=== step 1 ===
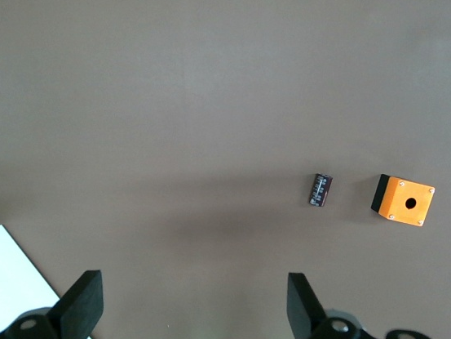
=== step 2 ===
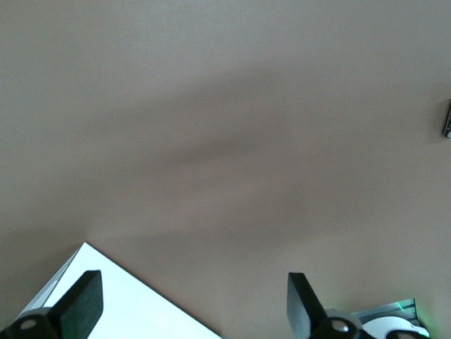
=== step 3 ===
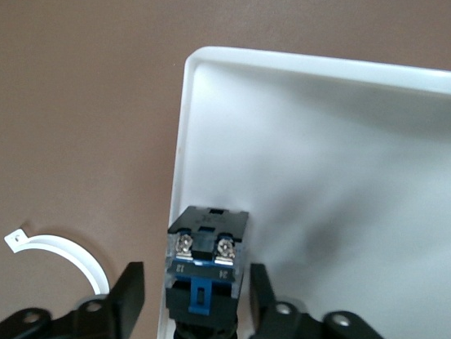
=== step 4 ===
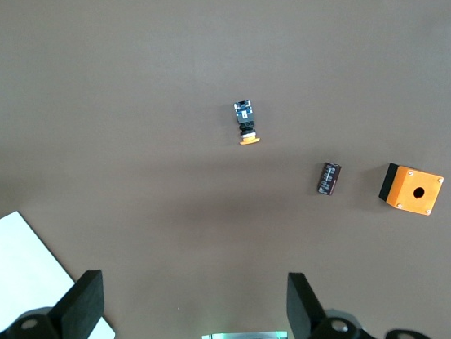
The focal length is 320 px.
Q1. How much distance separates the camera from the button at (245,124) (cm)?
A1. I'd say 59.1cm.

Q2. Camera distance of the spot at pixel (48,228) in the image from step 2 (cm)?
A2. Somewhere near 53.3cm.

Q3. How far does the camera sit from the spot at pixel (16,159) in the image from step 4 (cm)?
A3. Close to 62.4cm.

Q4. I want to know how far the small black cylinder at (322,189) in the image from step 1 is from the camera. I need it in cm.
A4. About 61.6cm.

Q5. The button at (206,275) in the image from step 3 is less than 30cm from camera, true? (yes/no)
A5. Yes.

